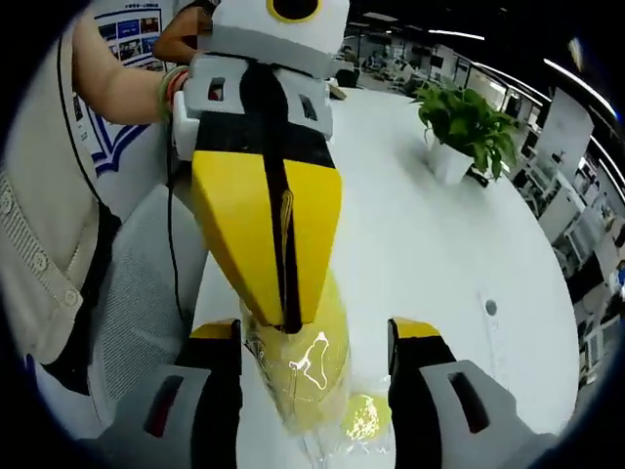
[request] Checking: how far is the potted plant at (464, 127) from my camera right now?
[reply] 38.5 centimetres.
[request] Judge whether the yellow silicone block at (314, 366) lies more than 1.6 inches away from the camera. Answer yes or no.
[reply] Yes.
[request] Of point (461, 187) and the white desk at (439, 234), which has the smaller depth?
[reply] The white desk at (439, 234).
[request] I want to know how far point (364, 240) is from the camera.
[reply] 41.9 centimetres.
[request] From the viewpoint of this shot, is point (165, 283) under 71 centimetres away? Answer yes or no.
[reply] Yes.
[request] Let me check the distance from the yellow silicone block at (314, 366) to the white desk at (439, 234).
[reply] 47.5 centimetres.
